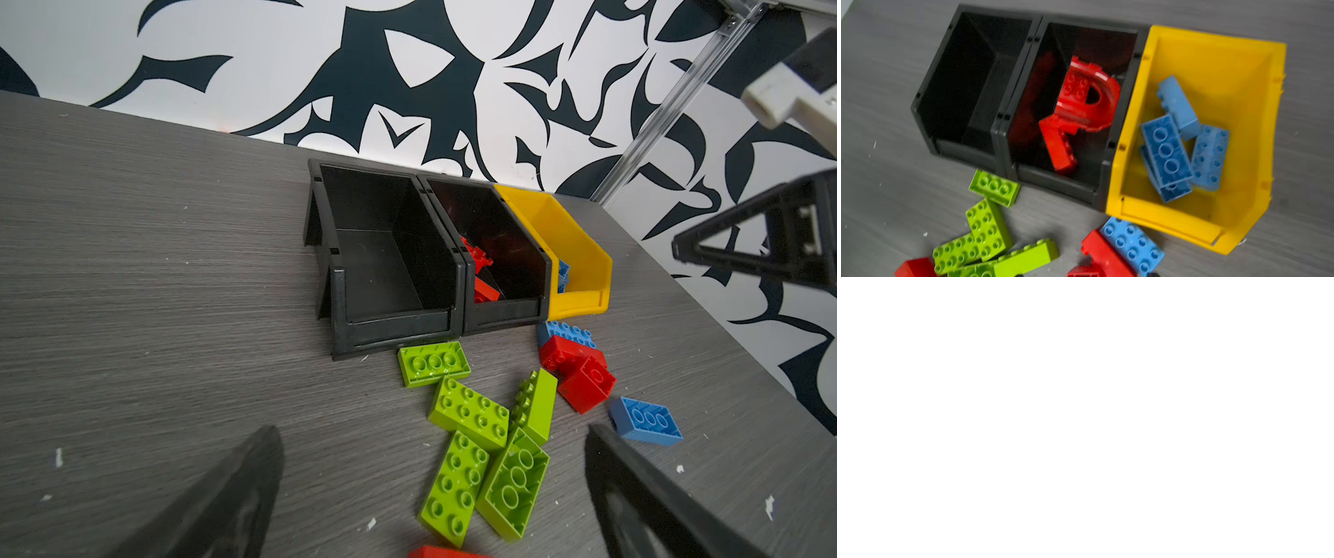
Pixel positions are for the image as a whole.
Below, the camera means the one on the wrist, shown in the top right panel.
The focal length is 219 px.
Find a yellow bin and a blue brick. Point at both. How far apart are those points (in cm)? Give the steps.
Yellow bin: at (1229, 64), depth ≈ 22.1 cm
Blue brick: at (1133, 244), depth ≈ 23.1 cm
Offset in the image plane ≈ 19.9 cm
Depth offset = 23.1 - 22.1 = 1.0 cm
Distance = sqrt(offset in the image plane^2 + depth offset^2) = sqrt(19.9^2 + 1.0^2) = 19.9 cm
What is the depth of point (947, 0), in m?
0.41
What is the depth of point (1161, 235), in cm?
24.6
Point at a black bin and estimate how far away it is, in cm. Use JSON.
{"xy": [1127, 47], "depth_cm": 24.4}
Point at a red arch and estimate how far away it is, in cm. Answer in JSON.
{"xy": [1091, 97], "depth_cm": 28.3}
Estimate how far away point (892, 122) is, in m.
0.36
